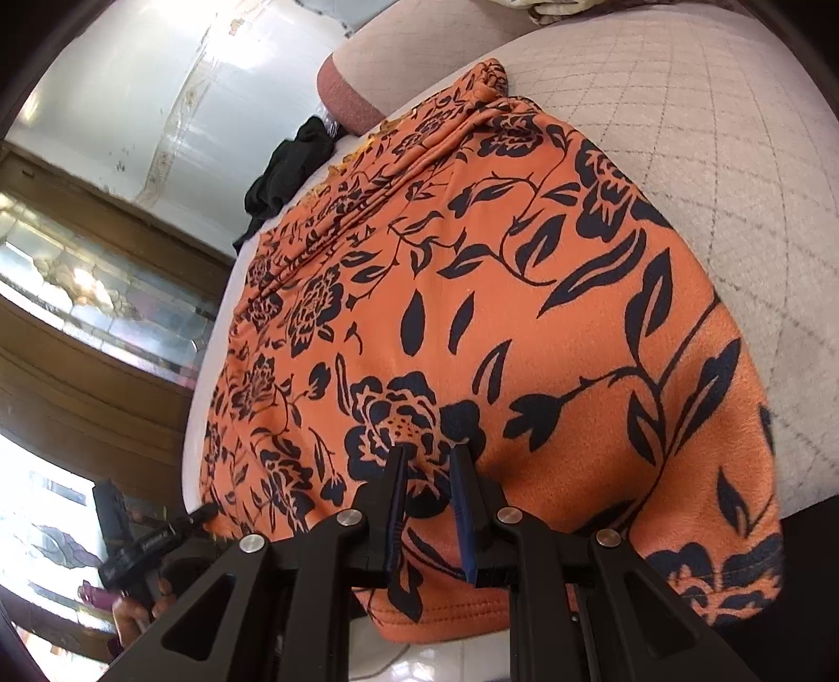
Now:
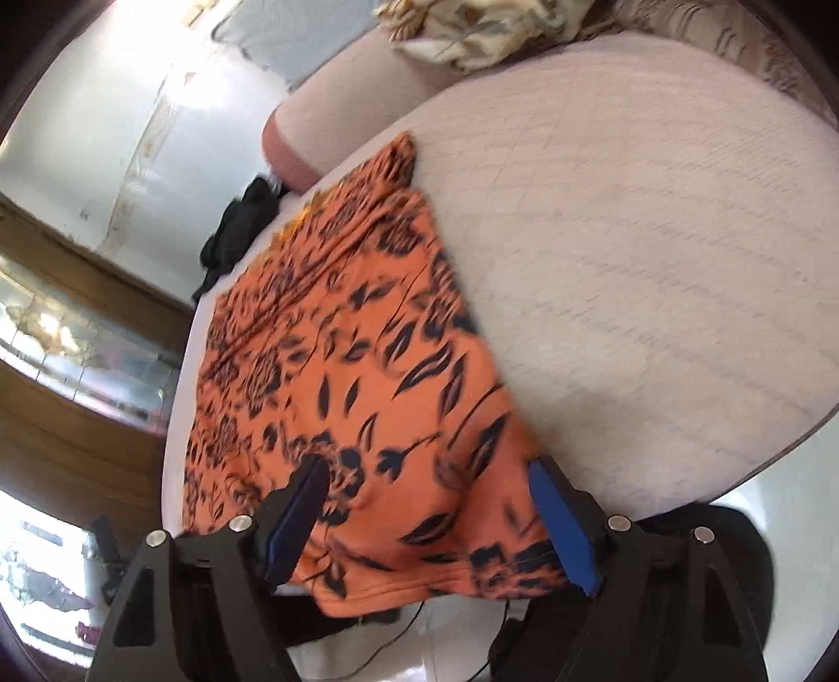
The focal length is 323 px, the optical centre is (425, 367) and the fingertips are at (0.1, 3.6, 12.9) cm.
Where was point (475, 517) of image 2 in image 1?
[669, 504]
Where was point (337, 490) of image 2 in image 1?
[428, 460]
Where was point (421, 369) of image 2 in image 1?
[587, 272]
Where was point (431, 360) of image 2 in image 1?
[603, 260]
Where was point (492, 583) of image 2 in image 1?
[685, 602]
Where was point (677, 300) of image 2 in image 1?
out of view
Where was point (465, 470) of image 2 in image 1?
[676, 426]
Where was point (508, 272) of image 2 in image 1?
[677, 175]
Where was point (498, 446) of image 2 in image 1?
[727, 389]
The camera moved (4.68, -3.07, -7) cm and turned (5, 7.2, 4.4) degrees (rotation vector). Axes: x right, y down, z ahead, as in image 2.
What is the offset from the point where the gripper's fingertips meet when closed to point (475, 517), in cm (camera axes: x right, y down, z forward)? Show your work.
Match in image 1: (669, 504)
Lens distortion: too large to triangulate
Estimated depth ≈ 14.7 cm
Right of the camera ≈ 2.5 cm
Down from the camera ≈ 7.5 cm
Offset = (right, down, depth) - fingertips = (2.5, 7.5, 14.7) - (0.1, 3.6, 12.9) = (2.4, 3.9, 1.8) cm
Is that point where the fingertips would close? no
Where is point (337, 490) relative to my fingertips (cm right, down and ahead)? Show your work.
Match in image 1: (428, 460)
Lens distortion: too large to triangulate
Estimated depth ≈ 19.9 cm
Right of the camera ≈ -5.9 cm
Down from the camera ≈ 8.3 cm
Offset = (right, down, depth) - fingertips = (-5.9, 8.3, 19.9) - (0.1, 3.6, 12.9) = (-6.0, 4.7, 7.0) cm
Is that point where the fingertips would close? no
